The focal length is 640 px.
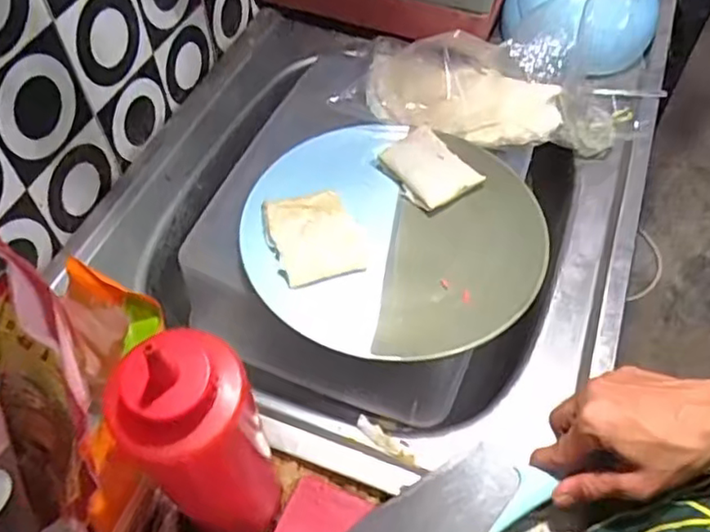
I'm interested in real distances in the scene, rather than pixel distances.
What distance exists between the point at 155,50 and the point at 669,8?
0.674 m

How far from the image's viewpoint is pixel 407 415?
0.606 meters

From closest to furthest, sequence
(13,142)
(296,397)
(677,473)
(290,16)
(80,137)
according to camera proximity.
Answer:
(677,473), (13,142), (80,137), (296,397), (290,16)

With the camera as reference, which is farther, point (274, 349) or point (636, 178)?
point (636, 178)

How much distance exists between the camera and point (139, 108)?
0.644 metres

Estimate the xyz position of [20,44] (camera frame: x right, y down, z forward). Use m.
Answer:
(-0.254, -0.168, 0.485)

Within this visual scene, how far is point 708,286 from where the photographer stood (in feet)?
5.030

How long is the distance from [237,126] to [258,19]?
6.57 inches

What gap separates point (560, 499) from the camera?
17.38 inches

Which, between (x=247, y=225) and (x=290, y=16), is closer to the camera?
(x=247, y=225)

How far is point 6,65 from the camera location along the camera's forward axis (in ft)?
1.587

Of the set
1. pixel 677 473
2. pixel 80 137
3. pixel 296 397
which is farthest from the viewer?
pixel 296 397

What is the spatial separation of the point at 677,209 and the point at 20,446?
5.442 ft

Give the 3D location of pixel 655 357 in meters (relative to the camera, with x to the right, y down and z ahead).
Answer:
(0.684, 0.209, 1.453)

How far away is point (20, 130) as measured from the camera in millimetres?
509

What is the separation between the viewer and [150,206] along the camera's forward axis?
2.105 feet

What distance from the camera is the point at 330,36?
77.6cm

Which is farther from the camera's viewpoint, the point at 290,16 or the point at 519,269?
the point at 290,16

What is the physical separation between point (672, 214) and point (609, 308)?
1257mm

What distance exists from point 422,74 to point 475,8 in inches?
4.71

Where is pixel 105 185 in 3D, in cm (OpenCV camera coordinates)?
(-24.2, -7.8, 62.0)

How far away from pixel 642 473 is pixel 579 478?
4.6 cm

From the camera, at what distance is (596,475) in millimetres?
428
